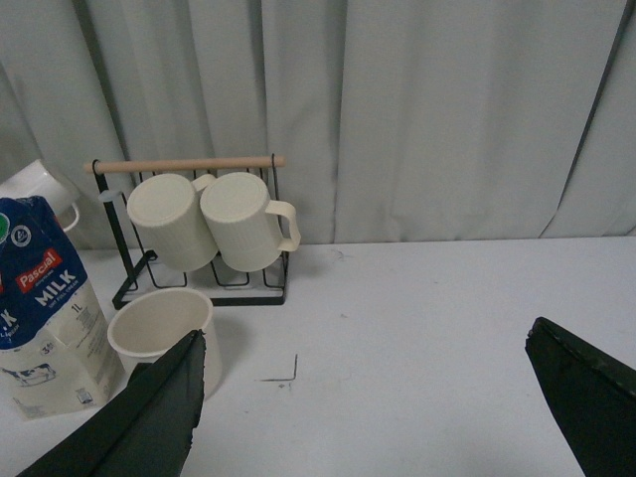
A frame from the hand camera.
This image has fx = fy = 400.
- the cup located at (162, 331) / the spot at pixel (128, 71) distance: 13.0 in
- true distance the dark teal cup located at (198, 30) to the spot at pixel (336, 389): not found
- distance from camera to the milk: 12.5 in
